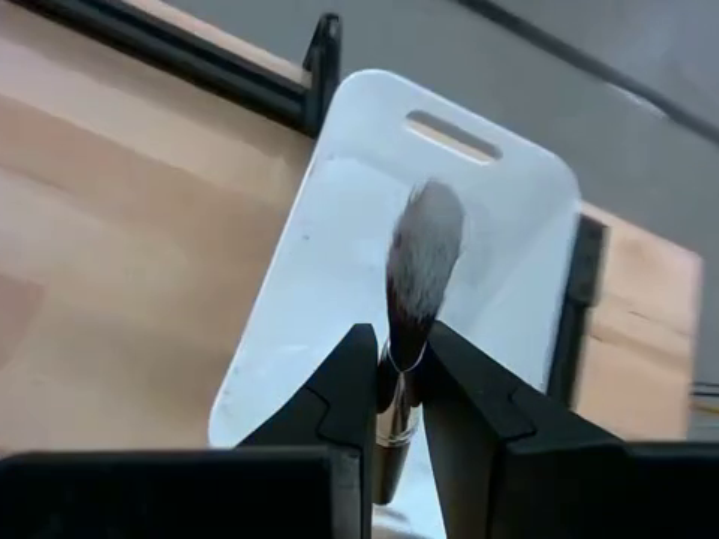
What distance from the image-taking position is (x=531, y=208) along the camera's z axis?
0.282m

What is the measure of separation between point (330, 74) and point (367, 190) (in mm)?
73

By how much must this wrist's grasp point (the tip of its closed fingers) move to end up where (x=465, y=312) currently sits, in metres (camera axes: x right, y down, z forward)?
(0.057, 0.010, 0.205)

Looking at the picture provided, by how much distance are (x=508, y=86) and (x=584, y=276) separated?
1352 millimetres

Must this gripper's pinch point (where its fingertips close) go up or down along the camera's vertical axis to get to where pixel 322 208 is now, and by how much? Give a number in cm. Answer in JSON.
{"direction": "up", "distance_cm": 5.5}

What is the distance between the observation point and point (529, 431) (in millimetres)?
61

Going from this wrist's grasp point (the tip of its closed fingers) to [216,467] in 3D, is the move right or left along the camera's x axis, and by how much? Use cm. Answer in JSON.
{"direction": "left", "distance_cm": 2.1}

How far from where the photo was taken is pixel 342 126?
9.82 inches

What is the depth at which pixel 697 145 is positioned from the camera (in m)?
1.705

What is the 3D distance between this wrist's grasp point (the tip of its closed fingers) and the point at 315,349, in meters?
0.179

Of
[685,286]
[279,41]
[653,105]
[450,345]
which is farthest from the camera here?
[653,105]

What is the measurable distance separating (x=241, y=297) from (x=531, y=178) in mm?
175

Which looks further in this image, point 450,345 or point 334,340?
point 334,340

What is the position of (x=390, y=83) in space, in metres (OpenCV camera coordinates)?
(0.015, -0.092, 0.241)

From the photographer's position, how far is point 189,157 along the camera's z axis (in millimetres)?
285

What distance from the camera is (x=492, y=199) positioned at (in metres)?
0.300

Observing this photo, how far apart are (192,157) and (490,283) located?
196 mm

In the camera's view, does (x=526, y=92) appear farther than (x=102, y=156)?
Yes

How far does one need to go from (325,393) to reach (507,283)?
0.240 metres

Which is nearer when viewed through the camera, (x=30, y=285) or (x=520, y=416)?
(x=520, y=416)

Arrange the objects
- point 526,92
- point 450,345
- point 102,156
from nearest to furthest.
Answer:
point 450,345, point 102,156, point 526,92

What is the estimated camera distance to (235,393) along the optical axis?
26.4 centimetres

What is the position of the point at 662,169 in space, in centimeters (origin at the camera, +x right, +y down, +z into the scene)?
(102.1, -33.5, 162.8)

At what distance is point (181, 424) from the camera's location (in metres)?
0.256

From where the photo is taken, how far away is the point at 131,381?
0.253 meters

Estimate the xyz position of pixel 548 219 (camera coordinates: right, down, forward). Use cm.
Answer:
(10.6, -2.8, 27.4)

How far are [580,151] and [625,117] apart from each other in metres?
0.255
